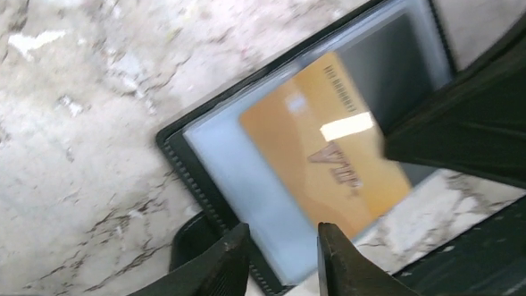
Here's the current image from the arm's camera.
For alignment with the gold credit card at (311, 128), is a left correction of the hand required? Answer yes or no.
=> No
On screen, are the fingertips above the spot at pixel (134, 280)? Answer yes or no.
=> Yes
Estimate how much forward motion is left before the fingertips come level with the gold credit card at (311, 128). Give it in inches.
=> 2.2
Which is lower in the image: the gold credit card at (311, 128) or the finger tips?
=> The finger tips
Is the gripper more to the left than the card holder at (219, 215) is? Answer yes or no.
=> No
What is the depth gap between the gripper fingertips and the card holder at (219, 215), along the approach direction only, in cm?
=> 2.3
